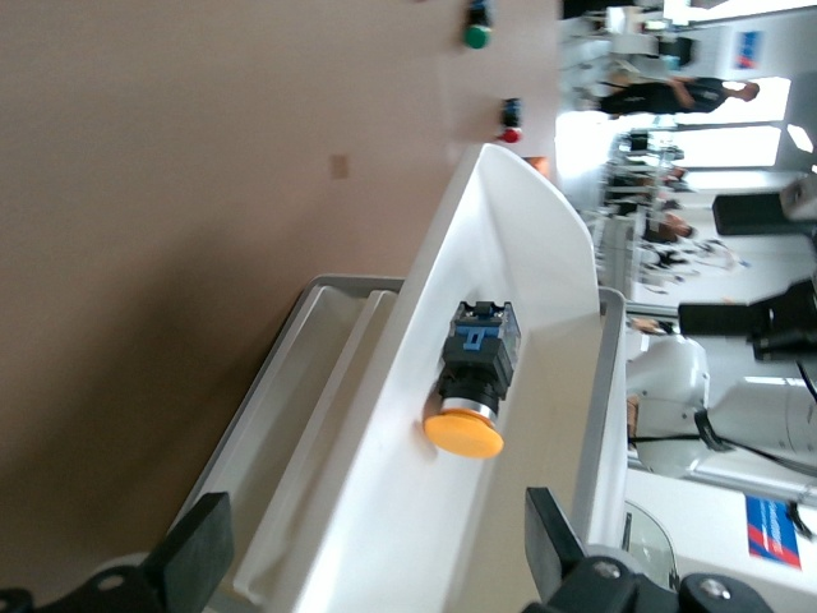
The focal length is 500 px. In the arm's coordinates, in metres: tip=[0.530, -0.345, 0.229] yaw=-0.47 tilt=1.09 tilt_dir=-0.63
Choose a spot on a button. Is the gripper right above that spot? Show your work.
Button: pixel (475, 376)
Going straight down, the gripper lands at: (16, 386)
Offset right in the image ≈ 0.108 m
Offset up in the image ≈ 0.004 m
Image right, in the arm's axes = (cos(yaw), sin(yaw)) = (cos(-0.47), sin(-0.47)) = (0.892, -0.453)
Image up, in the arm's axes = (-sin(yaw), cos(yaw)) = (0.453, 0.892)
Move = offset right × image right + offset up × image up = 0.108 × (0.892, -0.453) + 0.004 × (0.453, 0.892) = (0.098, -0.045) m
Goal = tip + move = (0.530, -0.345) + (0.098, -0.045) = (0.628, -0.390) m
Distance to move = √(0.098² + (-0.045)²) = 0.108 m
Lined up (within 0.02 m)? 0.108 ≥ 0.02, so no
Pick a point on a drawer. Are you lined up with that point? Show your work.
Drawer: pixel (511, 217)
Going straight down, the gripper lands at: (16, 386)
Offset right in the image ≈ 0.194 m
Offset up in the image ≈ 0.083 m
Image right, in the arm's axes = (cos(yaw), sin(yaw)) = (cos(-0.47), sin(-0.47)) = (0.892, -0.453)
Image up, in the arm's axes = (-sin(yaw), cos(yaw)) = (0.453, 0.892)
Move = offset right × image right + offset up × image up = 0.194 × (0.892, -0.453) + 0.083 × (0.453, 0.892) = (0.211, -0.014) m
Goal = tip + move = (0.530, -0.345) + (0.211, -0.014) = (0.741, -0.359) m
Distance to move = √(0.211² + (-0.014)²) = 0.211 m
Lined up (within 0.02 m)? 0.211 ≥ 0.02, so no
